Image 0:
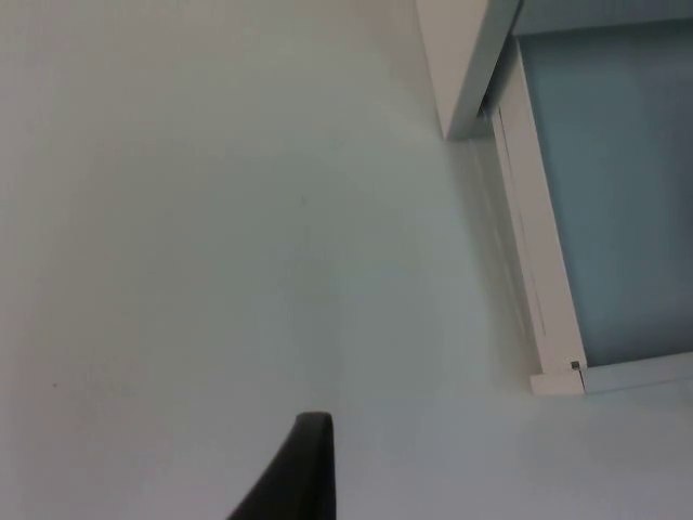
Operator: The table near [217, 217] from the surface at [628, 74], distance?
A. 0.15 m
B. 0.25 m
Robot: B
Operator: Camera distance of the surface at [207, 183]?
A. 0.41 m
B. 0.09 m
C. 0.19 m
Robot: A
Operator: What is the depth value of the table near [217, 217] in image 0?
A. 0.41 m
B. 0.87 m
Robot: A
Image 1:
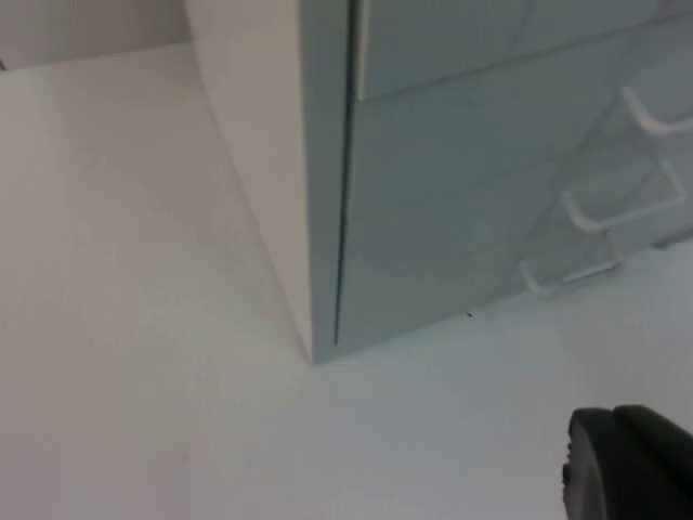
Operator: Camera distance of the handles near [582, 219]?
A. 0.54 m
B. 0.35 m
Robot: B
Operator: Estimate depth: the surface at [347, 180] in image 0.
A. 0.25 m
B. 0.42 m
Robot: B
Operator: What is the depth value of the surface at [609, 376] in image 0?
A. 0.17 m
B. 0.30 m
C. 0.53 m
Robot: B
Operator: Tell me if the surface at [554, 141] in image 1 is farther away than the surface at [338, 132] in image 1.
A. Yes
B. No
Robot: A
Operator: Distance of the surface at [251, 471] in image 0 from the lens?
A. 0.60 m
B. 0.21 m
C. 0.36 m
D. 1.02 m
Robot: C
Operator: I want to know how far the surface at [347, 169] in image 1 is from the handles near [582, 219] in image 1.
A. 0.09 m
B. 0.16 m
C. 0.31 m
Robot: B
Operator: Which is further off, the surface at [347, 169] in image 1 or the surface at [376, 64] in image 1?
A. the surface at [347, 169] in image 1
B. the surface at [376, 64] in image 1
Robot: A
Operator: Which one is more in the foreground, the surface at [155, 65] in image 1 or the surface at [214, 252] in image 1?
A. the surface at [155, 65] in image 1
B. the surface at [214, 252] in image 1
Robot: B
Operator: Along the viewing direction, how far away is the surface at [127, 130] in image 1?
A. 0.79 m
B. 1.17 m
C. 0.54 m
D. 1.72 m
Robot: C
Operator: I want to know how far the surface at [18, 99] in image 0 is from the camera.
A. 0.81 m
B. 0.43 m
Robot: B
